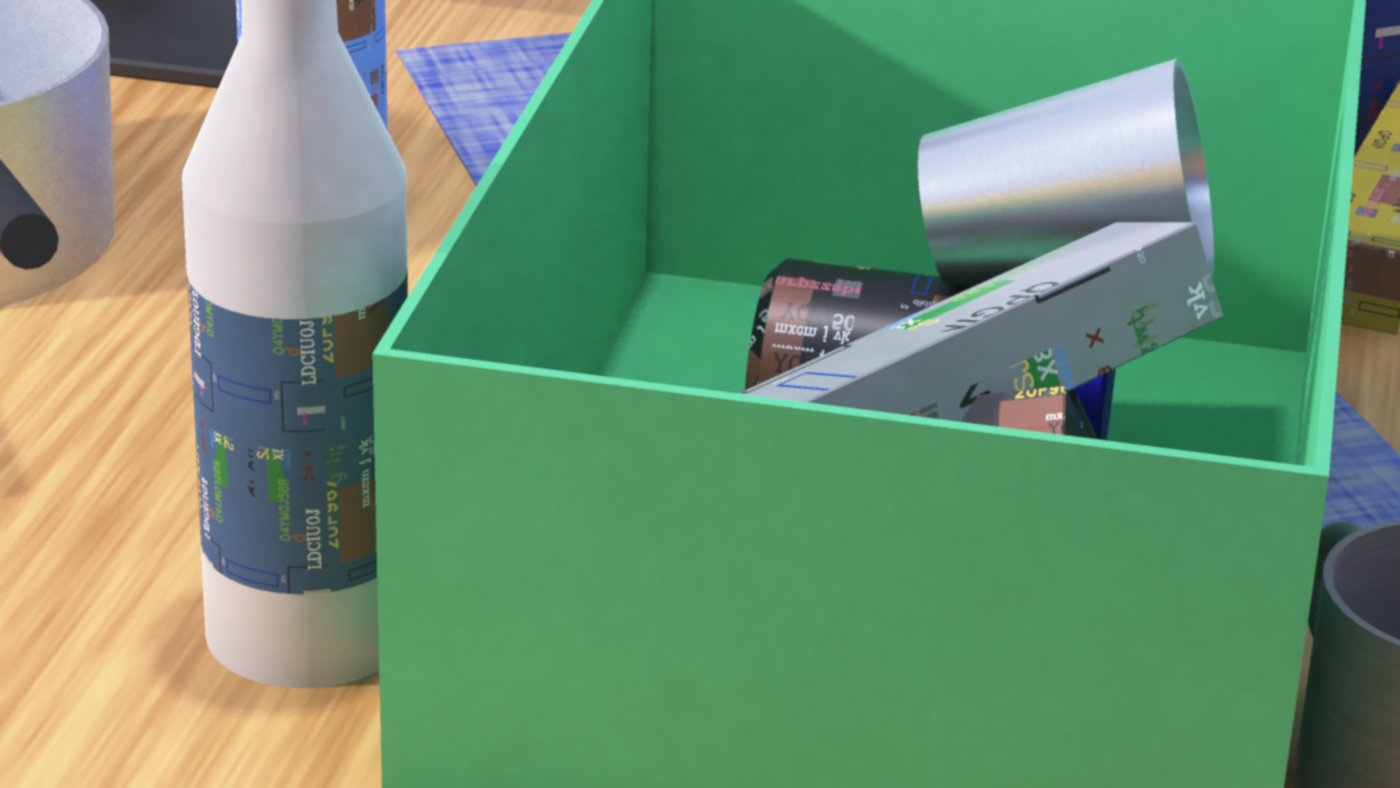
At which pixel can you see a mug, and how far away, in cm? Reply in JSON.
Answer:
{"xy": [1353, 662], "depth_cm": 108.6}

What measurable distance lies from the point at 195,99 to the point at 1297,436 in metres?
0.59

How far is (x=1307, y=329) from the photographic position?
55.40 inches

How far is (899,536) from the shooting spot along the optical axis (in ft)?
3.39

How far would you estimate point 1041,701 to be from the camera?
1.05 meters

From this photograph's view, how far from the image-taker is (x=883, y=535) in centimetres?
103.3

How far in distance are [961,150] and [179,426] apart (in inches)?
13.46

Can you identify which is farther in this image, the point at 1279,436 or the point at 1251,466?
the point at 1279,436

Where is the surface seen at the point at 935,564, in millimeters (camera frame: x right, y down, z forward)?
(74, 54, 1034)

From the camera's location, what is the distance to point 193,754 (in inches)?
44.91

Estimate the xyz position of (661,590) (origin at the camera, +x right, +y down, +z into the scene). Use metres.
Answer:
(-0.012, 0.064, 1.060)

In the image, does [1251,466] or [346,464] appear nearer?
[1251,466]

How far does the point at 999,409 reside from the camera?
110.3 cm

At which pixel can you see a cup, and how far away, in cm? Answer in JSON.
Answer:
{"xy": [1064, 173], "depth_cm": 122.3}

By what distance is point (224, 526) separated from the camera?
1.16 metres

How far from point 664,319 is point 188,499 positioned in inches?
9.43

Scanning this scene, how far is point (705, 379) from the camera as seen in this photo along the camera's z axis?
4.513ft

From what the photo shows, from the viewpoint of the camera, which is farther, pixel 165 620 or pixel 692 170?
pixel 692 170

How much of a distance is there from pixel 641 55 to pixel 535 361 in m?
0.19
